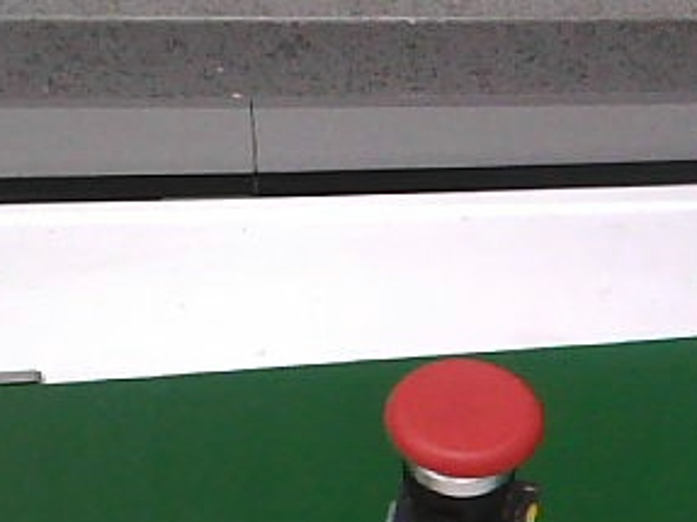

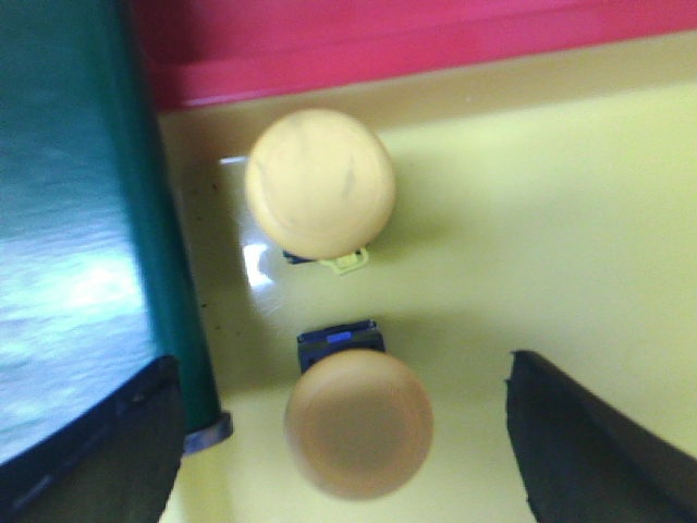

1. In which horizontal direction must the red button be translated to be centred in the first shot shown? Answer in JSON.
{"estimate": "left"}
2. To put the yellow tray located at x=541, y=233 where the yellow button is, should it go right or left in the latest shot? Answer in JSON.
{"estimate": "left"}
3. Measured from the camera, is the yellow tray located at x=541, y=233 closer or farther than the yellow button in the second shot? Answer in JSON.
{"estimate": "farther"}
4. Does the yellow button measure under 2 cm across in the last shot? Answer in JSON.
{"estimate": false}
